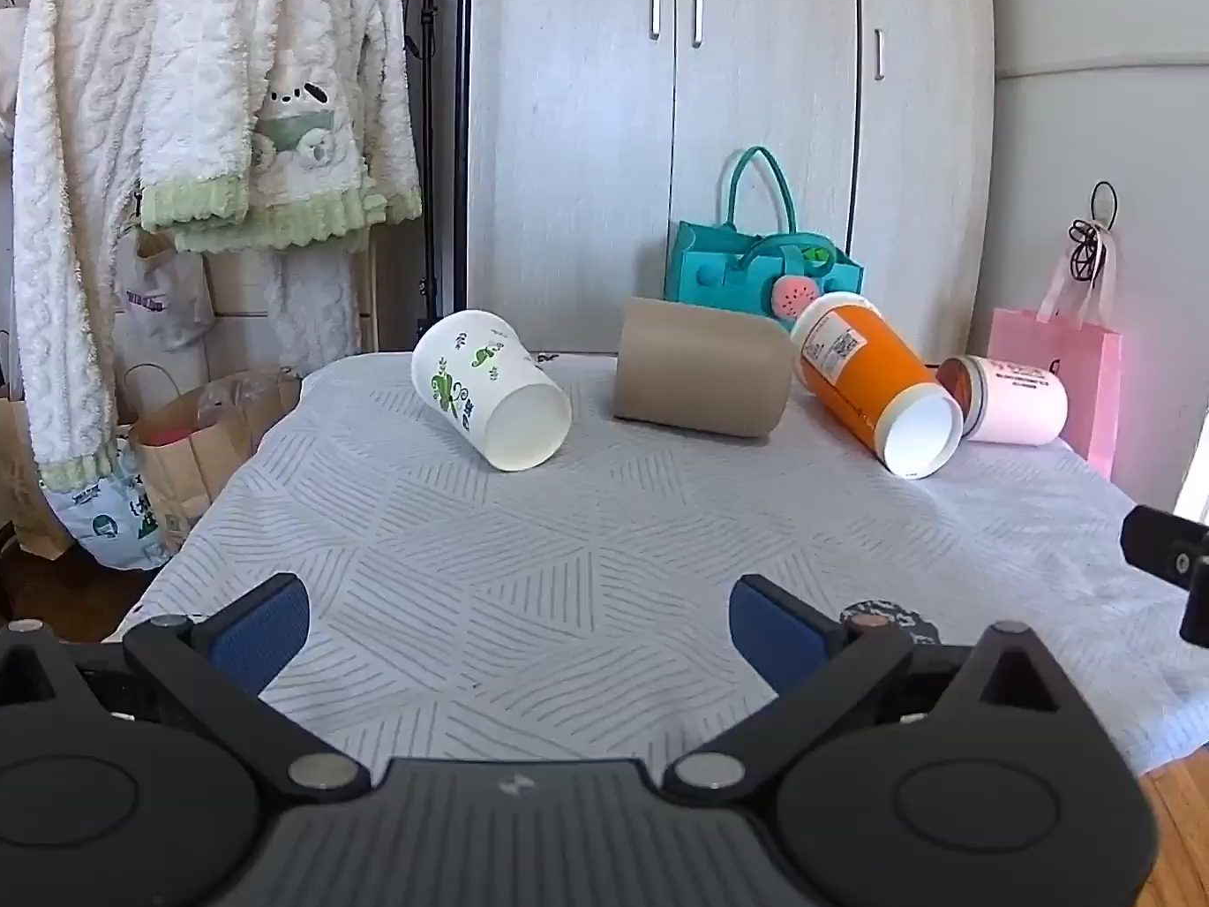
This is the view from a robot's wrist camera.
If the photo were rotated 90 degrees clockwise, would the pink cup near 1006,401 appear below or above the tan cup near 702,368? Below
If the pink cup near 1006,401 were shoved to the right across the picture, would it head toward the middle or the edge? The edge
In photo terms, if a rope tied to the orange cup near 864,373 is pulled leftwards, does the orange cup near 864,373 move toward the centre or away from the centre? Toward the centre
